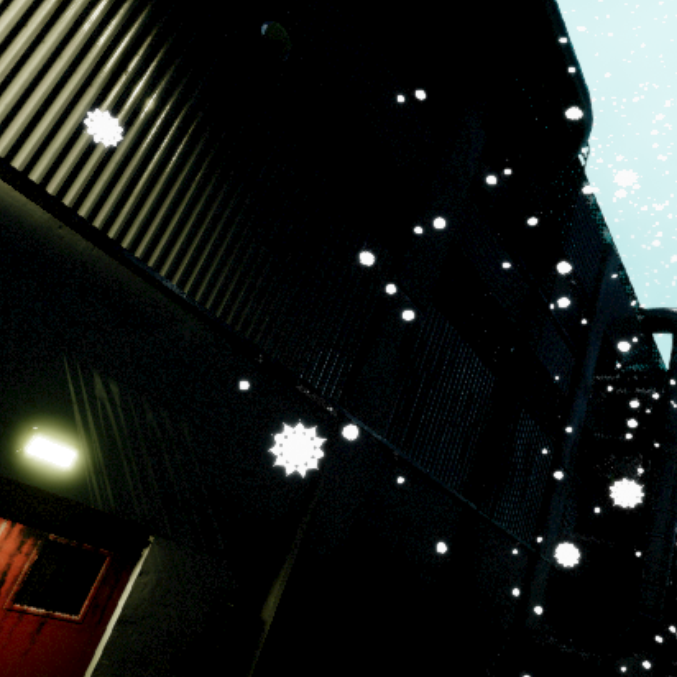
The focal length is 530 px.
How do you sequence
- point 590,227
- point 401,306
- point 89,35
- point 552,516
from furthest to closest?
point 590,227 > point 552,516 > point 401,306 > point 89,35

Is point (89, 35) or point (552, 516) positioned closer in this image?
point (89, 35)

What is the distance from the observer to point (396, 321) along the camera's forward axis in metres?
9.02

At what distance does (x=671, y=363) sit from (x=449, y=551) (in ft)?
43.6

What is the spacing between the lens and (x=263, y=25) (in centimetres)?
755

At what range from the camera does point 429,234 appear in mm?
9815

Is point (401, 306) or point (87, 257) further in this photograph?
point (401, 306)

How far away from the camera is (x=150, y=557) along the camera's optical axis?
19.3ft

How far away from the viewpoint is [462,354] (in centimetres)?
1083

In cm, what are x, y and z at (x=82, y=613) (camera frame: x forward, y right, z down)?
(540, -277, 301)

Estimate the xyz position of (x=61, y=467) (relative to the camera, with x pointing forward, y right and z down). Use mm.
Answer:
(5231, -2782, 1332)

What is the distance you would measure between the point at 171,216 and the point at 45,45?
1875 millimetres

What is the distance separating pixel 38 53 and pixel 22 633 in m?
5.73

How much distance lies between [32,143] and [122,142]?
0.93m

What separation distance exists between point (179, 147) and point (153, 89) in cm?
62

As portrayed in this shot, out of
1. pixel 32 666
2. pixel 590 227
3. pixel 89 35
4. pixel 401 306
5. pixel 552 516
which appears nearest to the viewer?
pixel 32 666

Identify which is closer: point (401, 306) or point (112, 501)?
point (112, 501)

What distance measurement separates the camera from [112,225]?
19.6 feet

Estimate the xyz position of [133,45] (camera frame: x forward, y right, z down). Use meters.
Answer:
(6.34, -2.23, -3.14)

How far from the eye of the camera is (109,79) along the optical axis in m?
6.11

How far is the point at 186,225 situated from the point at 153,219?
1.34ft

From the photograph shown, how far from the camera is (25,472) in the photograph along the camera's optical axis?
201 inches

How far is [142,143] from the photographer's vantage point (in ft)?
20.7
